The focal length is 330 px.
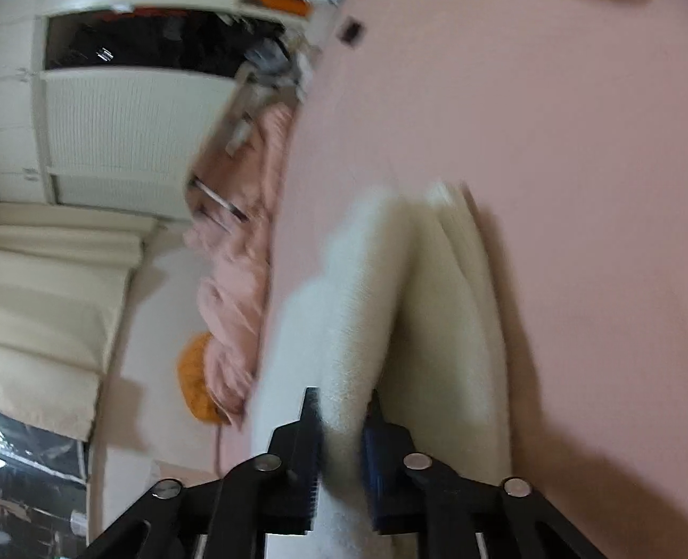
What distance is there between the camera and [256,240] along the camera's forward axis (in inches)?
35.48

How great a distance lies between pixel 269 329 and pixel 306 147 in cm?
41.0

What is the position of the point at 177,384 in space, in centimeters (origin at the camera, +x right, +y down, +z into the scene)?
(-74.7, 45.5, 127.9)

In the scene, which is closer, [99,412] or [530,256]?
[530,256]

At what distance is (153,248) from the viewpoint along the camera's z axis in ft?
5.353

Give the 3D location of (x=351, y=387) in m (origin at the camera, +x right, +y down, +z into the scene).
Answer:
(0.002, 0.034, 0.100)

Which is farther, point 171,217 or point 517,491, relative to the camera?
point 171,217

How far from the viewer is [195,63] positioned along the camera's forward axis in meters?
1.115

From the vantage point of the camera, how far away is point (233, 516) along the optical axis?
52 millimetres

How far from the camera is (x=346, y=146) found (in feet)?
1.294

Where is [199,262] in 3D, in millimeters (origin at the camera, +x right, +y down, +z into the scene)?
(-808, -112, 1718)

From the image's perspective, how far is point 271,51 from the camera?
1.108 m

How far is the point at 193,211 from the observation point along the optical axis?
110.8 centimetres

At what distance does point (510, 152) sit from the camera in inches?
5.22

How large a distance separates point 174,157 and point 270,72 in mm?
667

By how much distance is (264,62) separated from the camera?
112.8 cm

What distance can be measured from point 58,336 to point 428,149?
172.9 cm

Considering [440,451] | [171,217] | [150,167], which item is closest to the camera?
[440,451]

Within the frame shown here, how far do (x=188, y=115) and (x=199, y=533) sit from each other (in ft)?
5.343

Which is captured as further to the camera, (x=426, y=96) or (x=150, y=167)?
(x=150, y=167)

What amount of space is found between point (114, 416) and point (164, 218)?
116.4 centimetres

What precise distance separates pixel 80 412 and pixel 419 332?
1.449 metres

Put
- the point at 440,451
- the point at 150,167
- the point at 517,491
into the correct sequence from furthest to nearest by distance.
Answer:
the point at 150,167 → the point at 440,451 → the point at 517,491
